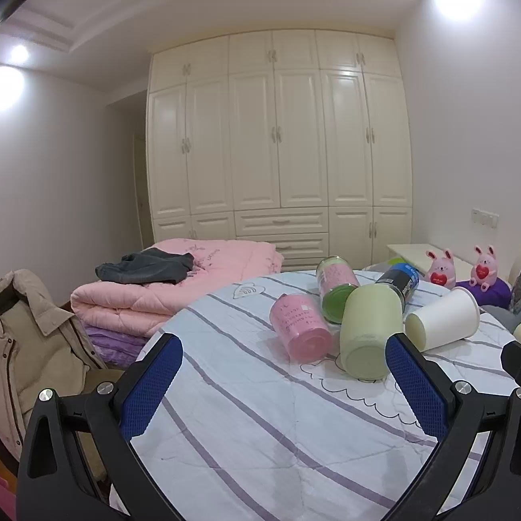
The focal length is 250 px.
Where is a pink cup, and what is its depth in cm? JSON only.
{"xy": [297, 321], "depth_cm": 27.3}
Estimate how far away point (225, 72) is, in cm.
163.2
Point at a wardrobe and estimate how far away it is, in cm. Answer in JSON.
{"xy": [277, 136], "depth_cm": 182.6}
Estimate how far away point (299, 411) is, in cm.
20.0
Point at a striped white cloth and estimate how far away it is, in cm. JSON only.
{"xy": [251, 435], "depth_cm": 17.3}
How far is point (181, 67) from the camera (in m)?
1.59
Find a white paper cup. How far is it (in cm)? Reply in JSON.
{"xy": [451, 319], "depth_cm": 24.2}
